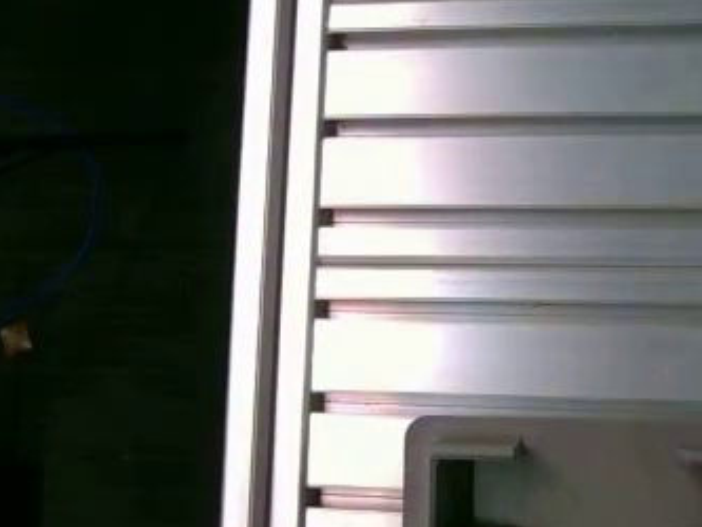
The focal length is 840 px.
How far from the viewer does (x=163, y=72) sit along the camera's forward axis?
129.1 cm

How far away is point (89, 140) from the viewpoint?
1.283m

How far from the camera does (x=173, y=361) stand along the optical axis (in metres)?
1.229

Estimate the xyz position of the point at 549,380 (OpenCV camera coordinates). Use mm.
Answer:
(80, 47, 331)

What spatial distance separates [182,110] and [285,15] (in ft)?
3.062

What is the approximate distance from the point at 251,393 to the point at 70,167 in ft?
3.400

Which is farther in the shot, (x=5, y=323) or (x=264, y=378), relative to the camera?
(x=5, y=323)

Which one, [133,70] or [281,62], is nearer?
[281,62]

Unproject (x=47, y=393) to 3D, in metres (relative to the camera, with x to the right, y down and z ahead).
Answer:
(-0.436, 0.190, 1.268)

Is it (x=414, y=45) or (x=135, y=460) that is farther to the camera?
(x=135, y=460)

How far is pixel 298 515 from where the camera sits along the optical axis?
0.343 meters

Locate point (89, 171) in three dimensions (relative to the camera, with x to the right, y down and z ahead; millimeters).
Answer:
(-379, -133, 1294)

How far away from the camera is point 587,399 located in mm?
328

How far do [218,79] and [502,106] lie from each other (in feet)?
3.206

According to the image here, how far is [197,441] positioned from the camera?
1208 millimetres

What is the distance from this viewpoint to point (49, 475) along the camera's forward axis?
1256 mm

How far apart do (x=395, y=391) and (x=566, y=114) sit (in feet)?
0.441

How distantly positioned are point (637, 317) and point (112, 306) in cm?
104.1

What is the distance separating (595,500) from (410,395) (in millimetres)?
86

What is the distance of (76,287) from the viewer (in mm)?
1276

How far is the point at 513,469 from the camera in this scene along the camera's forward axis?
32.5 cm
